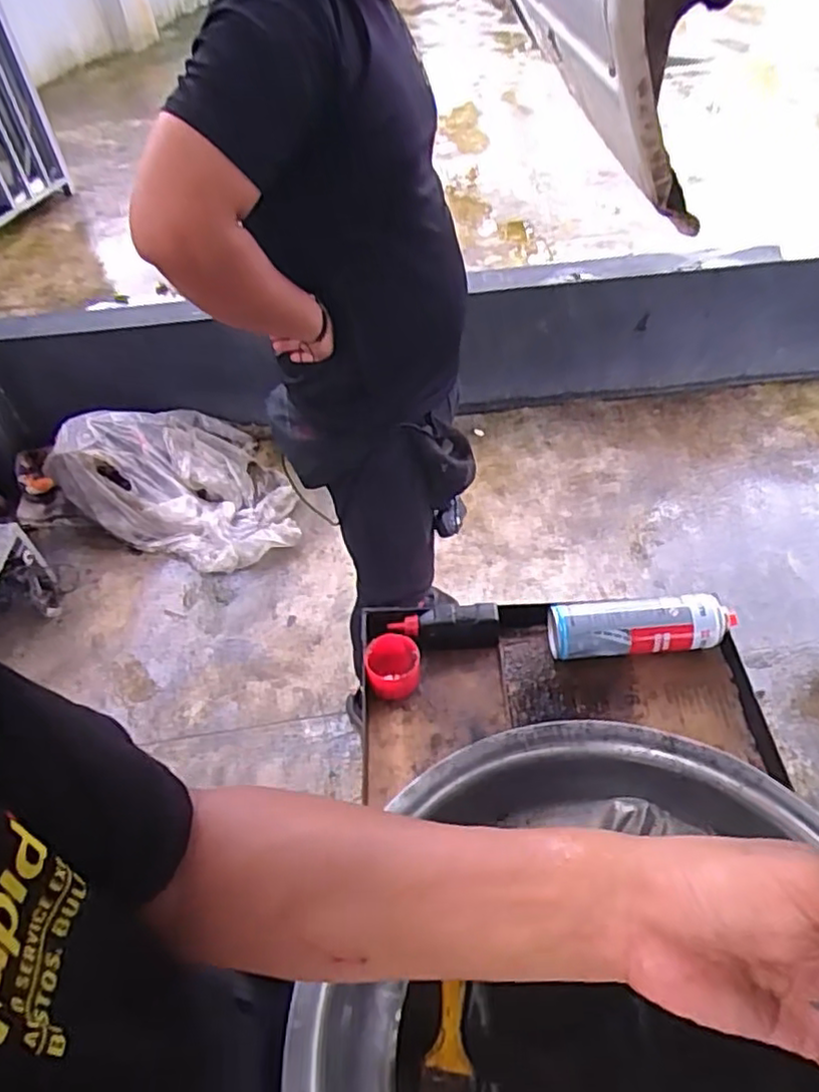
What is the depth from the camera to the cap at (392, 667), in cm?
84.0
